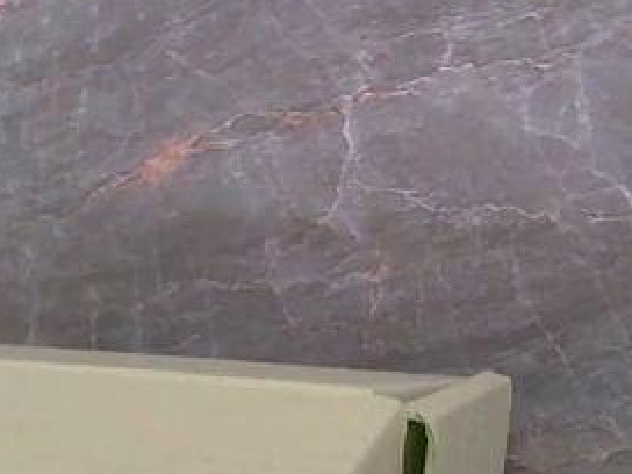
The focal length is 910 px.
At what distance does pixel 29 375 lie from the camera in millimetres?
136

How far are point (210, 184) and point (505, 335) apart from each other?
10.5cm

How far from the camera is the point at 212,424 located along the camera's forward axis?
11.8 cm

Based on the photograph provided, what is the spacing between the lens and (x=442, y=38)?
0.935 ft

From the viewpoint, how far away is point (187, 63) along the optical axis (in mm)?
311

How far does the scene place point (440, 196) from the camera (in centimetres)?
26.0

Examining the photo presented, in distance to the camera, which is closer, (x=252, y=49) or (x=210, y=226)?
(x=210, y=226)

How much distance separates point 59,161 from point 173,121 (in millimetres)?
41

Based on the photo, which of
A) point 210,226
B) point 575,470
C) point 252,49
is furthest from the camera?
point 252,49

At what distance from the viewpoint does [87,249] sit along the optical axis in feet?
0.94

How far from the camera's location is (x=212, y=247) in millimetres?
274

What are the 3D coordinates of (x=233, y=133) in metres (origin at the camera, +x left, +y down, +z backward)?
(0.026, -0.033, -0.291)

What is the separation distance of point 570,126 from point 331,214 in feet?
0.24

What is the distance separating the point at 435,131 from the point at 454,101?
0.01 meters

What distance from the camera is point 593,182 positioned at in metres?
0.25

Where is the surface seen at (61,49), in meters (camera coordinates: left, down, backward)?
(0.091, -0.067, -0.331)

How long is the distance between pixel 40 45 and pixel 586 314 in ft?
0.72

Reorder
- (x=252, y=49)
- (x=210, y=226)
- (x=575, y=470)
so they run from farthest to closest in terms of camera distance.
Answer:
(x=252, y=49)
(x=210, y=226)
(x=575, y=470)

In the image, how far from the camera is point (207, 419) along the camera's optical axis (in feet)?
0.39

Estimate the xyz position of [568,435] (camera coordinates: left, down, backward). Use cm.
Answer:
(-6.2, 4.9, -22.0)

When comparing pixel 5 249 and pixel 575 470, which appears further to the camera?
pixel 5 249

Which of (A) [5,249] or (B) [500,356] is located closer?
(B) [500,356]
